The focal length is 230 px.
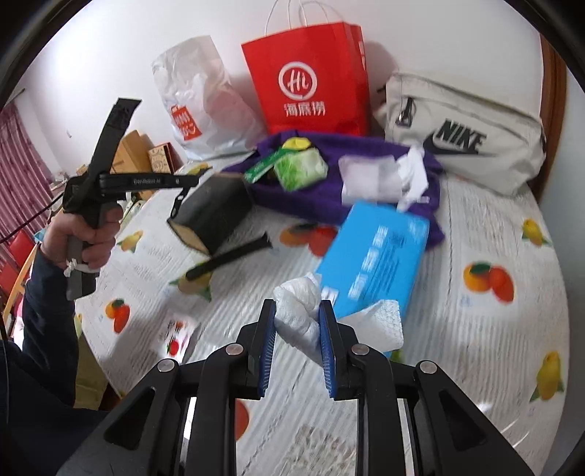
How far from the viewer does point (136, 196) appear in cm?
104.5

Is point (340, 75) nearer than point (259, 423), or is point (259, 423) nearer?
point (259, 423)

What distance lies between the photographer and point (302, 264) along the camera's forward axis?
27.8 cm

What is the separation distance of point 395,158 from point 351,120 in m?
0.12

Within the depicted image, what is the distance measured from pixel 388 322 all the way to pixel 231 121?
1.701 feet

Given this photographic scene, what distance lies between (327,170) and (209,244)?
217mm

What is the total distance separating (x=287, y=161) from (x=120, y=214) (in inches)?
10.19

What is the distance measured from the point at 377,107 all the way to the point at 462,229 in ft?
1.02

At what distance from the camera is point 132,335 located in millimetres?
248

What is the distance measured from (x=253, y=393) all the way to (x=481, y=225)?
0.36 metres

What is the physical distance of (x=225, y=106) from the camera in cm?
42.3

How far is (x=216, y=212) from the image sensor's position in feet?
0.97

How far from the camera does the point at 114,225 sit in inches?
7.55

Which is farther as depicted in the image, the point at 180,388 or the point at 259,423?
the point at 259,423

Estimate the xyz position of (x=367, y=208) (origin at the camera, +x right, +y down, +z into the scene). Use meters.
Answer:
(0.076, -0.044, 0.233)

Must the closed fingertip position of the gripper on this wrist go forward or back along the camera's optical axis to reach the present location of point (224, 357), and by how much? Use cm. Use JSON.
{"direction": "back", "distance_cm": 6.0}

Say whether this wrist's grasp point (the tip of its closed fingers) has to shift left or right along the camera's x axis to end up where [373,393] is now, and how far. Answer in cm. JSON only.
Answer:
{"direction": "right", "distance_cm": 2.1}

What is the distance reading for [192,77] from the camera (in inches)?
13.54

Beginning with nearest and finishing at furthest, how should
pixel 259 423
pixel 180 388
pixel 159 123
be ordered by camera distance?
1. pixel 180 388
2. pixel 259 423
3. pixel 159 123

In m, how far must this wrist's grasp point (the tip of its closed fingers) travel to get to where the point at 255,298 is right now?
0.14

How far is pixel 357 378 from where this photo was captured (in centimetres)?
6.5

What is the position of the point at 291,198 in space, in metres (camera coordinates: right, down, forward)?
(-0.008, -0.072, 0.311)

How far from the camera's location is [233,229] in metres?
0.34

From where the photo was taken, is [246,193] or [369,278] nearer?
[369,278]

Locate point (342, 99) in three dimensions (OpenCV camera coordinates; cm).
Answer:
(8.6, -28.8, 35.7)

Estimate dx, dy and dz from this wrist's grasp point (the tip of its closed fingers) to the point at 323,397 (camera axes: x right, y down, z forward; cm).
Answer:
(2.3, 9.8, 4.3)

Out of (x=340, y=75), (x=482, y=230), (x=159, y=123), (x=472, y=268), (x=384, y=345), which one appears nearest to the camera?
(x=384, y=345)
